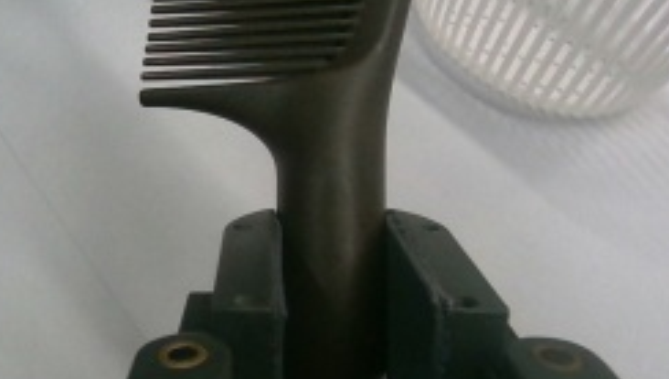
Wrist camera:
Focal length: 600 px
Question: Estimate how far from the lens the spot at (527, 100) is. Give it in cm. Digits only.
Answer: 26.8

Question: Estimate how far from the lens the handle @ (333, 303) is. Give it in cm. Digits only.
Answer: 8.8

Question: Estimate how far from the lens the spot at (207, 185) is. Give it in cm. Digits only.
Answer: 22.9

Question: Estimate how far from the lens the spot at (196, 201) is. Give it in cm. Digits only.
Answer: 22.4

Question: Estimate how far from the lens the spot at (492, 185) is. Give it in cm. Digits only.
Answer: 25.1

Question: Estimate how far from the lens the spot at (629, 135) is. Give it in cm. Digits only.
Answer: 27.9

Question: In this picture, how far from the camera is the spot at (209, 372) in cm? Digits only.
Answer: 6.4

